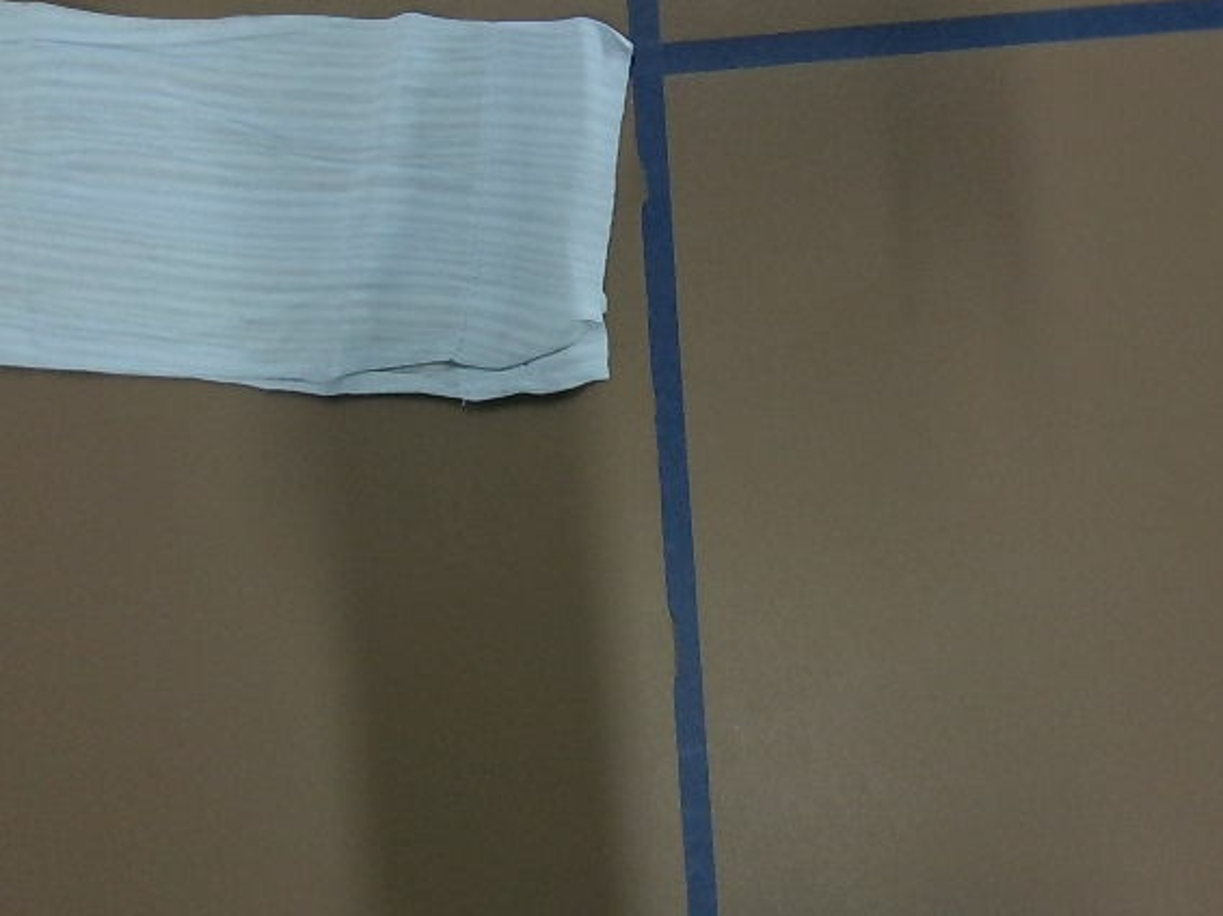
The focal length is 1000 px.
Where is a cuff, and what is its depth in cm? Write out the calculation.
Pixel: (521, 204)
Edge pixels: (303, 392), (316, 16)
Apparent size = sqrt((316 - 303)^2 + (392 - 16)^2) = 376 px
Physical size: about 12.4 cm
Distance from the camera = focal length * physical size / apparent size = 1000 * 12.4 / 376 = 33.0 cm
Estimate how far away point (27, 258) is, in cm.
33.7
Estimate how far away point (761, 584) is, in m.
0.335
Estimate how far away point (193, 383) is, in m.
0.339
